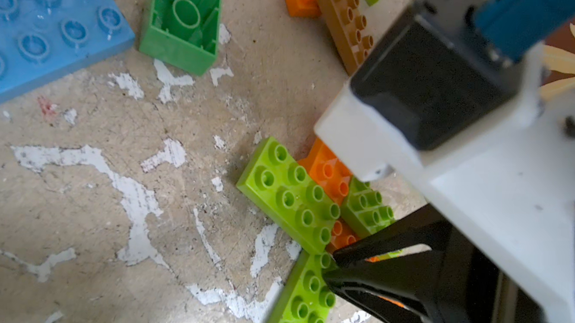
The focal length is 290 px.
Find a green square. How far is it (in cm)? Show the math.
Position in the image: (180, 34)
Edges: (145, 10), (219, 26)
Size in the image = √((219 - 145)² + (26 - 10)²) = 76 px
True size ≈ 3.5 cm
Distance = focal length · true size / size in the image = 290 · 3.5 / 76 = 13.4 cm
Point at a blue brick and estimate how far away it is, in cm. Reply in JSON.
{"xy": [18, 32], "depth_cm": 10.5}
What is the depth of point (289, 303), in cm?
16.4
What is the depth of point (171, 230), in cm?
14.0
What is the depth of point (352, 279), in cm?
15.2
